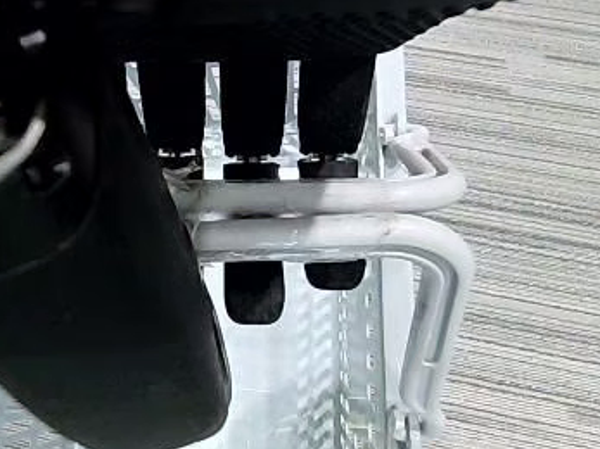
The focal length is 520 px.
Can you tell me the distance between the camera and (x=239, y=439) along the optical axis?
1.329 ft

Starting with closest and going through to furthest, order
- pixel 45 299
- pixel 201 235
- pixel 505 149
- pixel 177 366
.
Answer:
pixel 45 299
pixel 177 366
pixel 201 235
pixel 505 149

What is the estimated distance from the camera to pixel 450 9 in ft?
0.214

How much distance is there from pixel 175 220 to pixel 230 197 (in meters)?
0.032

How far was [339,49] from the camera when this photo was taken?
82 mm

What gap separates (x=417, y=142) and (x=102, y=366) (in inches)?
4.71

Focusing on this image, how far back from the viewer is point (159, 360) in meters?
0.072

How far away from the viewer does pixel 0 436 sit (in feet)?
0.981

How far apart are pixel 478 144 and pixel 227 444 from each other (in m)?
0.657

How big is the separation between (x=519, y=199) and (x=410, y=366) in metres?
0.725

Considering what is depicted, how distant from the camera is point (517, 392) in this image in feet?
2.223

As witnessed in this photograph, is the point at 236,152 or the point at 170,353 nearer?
the point at 170,353

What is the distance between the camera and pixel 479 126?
904 mm

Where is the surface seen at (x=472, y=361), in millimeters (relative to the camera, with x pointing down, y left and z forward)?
(169, -208, 690)

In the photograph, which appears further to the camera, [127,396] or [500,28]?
[500,28]

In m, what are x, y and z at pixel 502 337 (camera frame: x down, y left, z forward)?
(0.143, -0.250, 0.712)

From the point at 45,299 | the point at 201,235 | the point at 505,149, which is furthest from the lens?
the point at 505,149

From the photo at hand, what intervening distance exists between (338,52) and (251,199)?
0.031 meters

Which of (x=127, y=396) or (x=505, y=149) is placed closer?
(x=127, y=396)

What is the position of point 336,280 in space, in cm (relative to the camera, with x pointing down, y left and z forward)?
(1.5, -0.9, 14.4)

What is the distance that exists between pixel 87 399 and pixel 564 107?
39.80 inches

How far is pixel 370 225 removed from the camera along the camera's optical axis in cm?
10.3

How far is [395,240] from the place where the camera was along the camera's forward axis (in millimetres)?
105
